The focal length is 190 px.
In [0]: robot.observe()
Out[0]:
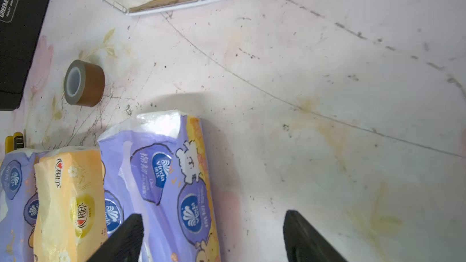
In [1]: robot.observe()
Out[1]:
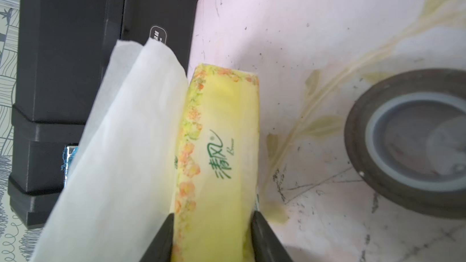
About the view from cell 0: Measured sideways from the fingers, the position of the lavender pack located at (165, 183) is 34 millimeters left.
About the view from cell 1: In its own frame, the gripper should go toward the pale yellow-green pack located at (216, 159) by 1 millimeter right and 32 millimeters up.
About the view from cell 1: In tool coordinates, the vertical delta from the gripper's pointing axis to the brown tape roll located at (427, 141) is 34 millimeters up.
